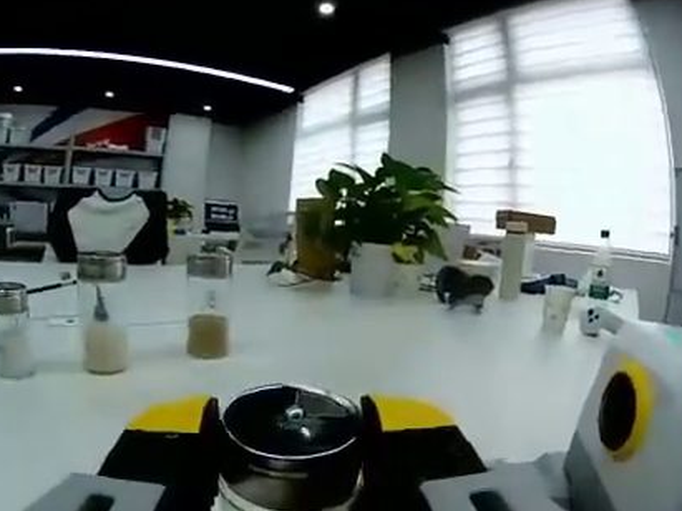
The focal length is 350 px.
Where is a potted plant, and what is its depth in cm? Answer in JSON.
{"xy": [384, 209], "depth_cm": 83.0}
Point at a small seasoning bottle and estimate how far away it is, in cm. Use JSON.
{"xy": [209, 271], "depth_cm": 38.6}
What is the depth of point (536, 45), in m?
1.674
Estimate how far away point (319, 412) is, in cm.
10.0
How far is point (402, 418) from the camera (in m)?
0.085
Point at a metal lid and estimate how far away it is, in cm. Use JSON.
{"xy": [107, 267], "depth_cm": 30.4}
